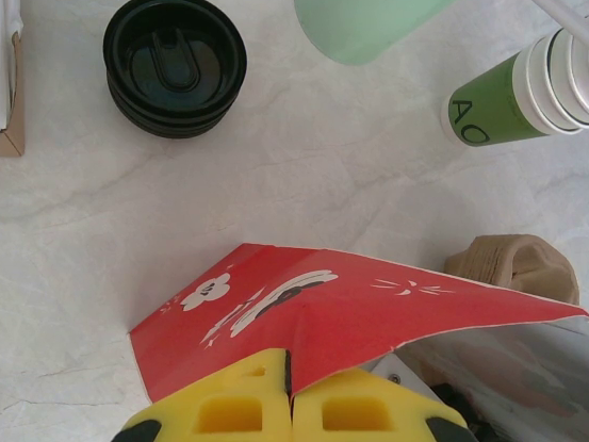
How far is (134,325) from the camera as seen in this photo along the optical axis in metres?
0.30

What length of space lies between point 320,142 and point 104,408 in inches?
10.51

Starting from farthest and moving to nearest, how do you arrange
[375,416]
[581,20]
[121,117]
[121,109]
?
[121,117]
[121,109]
[581,20]
[375,416]

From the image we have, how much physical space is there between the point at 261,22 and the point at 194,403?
353 mm

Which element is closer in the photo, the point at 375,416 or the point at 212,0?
the point at 375,416

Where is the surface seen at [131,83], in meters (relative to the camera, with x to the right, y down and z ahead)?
(-0.104, -0.088, 0.264)

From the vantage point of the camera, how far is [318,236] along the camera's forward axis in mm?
367

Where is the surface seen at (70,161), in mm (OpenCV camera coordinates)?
(-156, -42, 286)

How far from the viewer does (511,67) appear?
354 mm

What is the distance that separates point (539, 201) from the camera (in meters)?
0.50

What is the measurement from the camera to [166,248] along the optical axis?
310 mm

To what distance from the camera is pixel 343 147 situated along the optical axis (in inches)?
15.15

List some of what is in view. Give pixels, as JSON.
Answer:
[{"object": "red bag", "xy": [273, 310]}]

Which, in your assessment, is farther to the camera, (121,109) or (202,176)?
(202,176)

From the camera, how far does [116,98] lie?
27.3 centimetres

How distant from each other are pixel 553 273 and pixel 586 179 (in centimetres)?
24.9

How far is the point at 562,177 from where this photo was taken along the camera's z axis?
0.52 metres

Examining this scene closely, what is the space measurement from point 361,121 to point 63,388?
1.057ft
